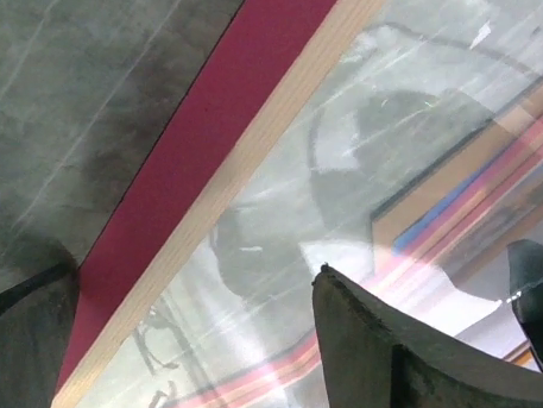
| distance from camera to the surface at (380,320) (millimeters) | 102 |
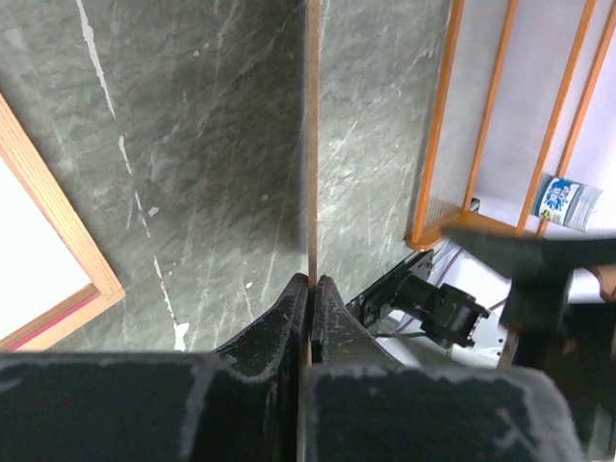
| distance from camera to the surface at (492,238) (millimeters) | 278 |
